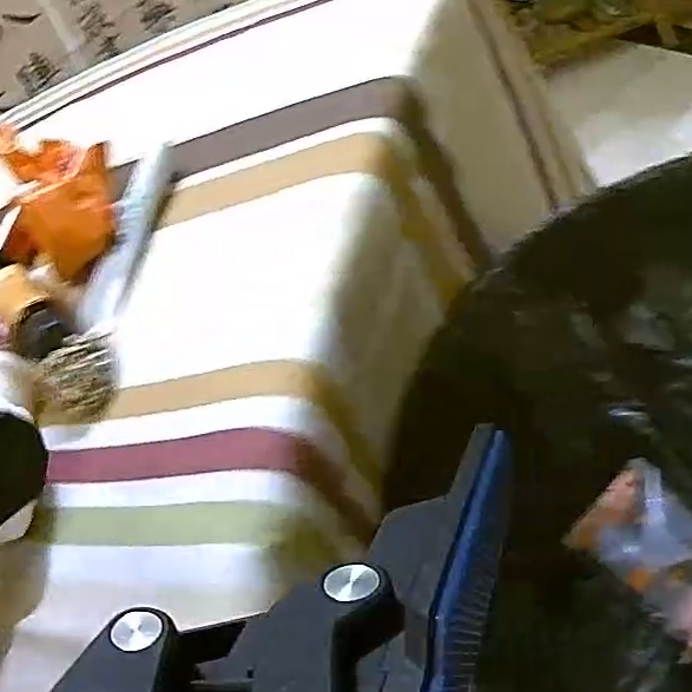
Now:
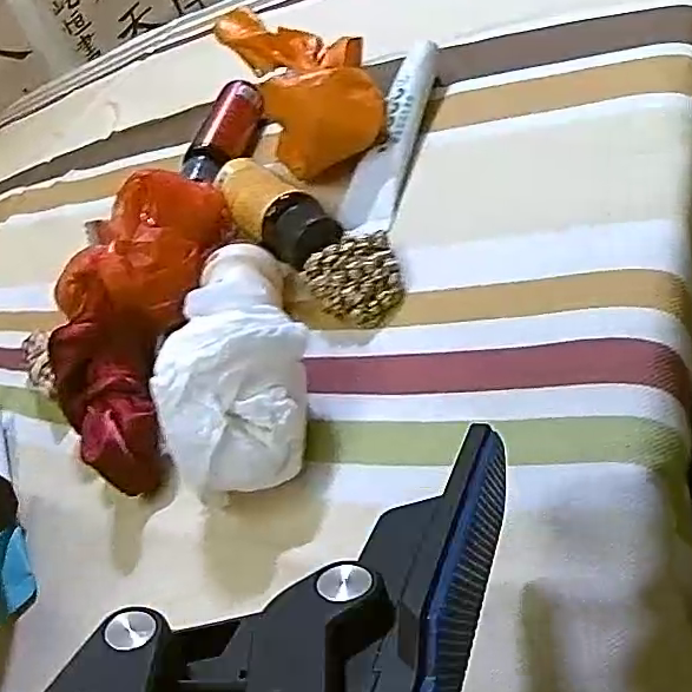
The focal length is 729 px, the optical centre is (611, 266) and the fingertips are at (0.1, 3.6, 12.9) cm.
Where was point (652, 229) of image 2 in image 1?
[304, 316]
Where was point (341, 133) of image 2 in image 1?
[77, 240]
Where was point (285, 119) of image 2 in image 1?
[35, 229]
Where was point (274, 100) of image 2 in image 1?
[25, 212]
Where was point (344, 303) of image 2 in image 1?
[67, 402]
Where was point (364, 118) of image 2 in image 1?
[92, 224]
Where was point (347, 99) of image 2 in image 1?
[76, 208]
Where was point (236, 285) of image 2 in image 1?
out of view
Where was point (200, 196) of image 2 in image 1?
out of view
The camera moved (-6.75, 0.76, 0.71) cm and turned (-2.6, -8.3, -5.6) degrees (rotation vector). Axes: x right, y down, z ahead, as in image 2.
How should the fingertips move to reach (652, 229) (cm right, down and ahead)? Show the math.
Match in image 1: (304, 316)
Lens distortion: too large to triangulate
Depth by eye ≈ 18.6 cm
Right of the camera = (x − centre x) × depth ÷ focal length = (652 − 611) × 18.6 ÷ 729 = 1.0 cm
Down from the camera = (y − centre y) × depth ÷ focal length = (229 − 266) × 18.6 ÷ 729 = -0.9 cm
Offset = (right, down, depth) − fingertips = (1.0, -0.9, 18.6) − (0.1, 3.6, 12.9) = (0.9, -4.5, 5.7) cm
If I closed now, would that point be between the fingertips? no
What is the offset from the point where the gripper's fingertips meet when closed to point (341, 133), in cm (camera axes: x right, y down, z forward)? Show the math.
Match in image 1: (77, 240)
Lens distortion: too large to triangulate
Depth by eye ≈ 22.6 cm
Right of the camera ≈ -8.9 cm
Down from the camera ≈ -4.4 cm
Offset = (right, down, depth) − fingertips = (-8.9, -4.4, 22.6) − (0.1, 3.6, 12.9) = (-9.0, -8.0, 9.7) cm
If I closed now, would that point be between the fingertips? no
